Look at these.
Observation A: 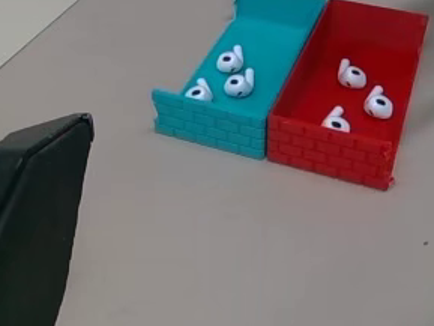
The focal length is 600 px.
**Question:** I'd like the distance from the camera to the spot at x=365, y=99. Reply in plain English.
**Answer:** Close to 346mm.

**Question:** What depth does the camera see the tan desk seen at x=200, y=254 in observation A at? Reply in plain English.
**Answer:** About 285mm.

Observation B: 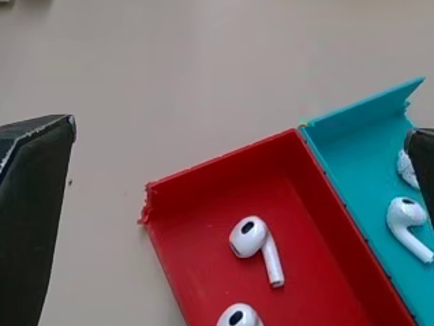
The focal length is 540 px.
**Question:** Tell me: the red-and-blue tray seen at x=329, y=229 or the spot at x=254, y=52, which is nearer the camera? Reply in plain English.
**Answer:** Going with the red-and-blue tray seen at x=329, y=229.

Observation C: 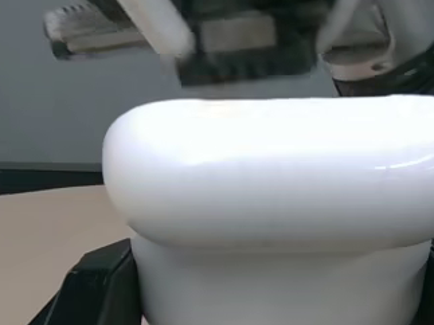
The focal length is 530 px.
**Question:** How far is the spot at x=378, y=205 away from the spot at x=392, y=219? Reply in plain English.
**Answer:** 3mm or so.

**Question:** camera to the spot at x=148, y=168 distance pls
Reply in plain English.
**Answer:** The spot at x=148, y=168 sits about 72mm away.

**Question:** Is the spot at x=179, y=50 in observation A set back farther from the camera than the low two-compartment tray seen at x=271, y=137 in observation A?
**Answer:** yes

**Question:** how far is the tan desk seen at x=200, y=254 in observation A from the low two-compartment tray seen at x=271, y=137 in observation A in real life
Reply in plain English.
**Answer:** Looks like 74mm.

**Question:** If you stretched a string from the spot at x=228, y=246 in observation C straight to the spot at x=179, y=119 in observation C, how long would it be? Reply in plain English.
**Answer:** Around 19mm.

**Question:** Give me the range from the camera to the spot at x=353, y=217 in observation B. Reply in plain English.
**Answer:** I'd estimate 218mm.

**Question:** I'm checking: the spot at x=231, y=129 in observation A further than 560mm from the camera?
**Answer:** no

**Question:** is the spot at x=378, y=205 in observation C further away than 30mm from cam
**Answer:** yes

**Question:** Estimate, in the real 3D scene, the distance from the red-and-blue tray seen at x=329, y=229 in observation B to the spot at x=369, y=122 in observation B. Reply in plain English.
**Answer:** Looks like 64mm.

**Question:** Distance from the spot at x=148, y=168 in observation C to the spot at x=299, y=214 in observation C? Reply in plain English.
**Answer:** I'd say 21mm.

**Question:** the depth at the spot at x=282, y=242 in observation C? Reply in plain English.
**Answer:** 73mm, roughly.

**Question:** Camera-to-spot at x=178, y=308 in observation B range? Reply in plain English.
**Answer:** Somewhere near 220mm.

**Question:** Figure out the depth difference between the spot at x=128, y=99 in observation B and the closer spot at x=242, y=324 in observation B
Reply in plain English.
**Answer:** By about 50mm.

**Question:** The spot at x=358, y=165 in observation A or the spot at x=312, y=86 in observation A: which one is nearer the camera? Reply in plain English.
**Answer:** The spot at x=358, y=165 in observation A.

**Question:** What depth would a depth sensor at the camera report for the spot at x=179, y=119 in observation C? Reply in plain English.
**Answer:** Roughly 75mm from the viewpoint.

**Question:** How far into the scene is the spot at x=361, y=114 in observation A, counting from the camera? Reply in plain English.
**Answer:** 346mm or so.

